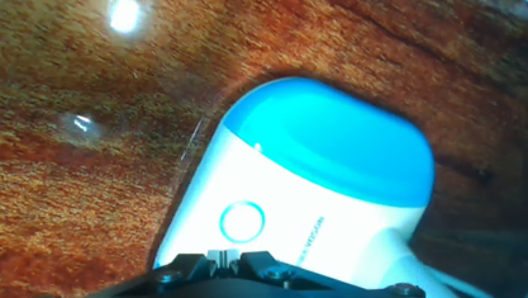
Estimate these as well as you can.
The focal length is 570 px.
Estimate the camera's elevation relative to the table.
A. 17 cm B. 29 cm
B
